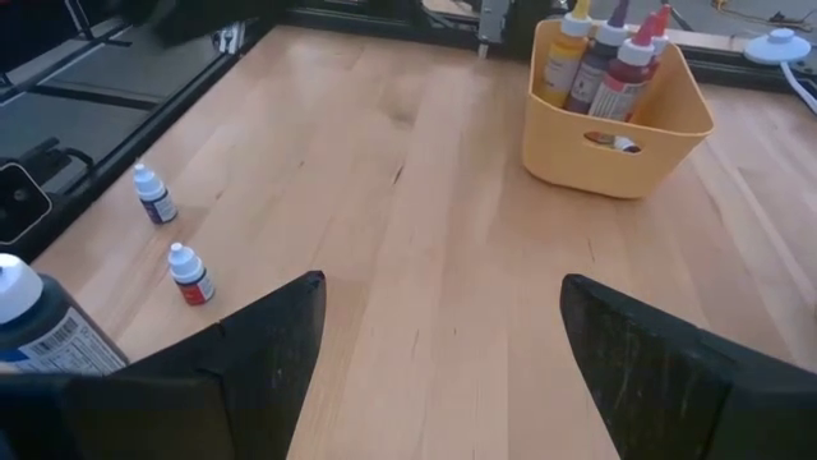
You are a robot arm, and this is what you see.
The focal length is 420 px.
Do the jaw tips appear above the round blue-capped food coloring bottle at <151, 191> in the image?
no
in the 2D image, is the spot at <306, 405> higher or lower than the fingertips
lower
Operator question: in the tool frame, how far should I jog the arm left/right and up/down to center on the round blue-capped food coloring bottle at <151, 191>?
left by 19.0 cm; down by 2.0 cm
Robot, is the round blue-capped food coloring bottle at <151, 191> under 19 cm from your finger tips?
no
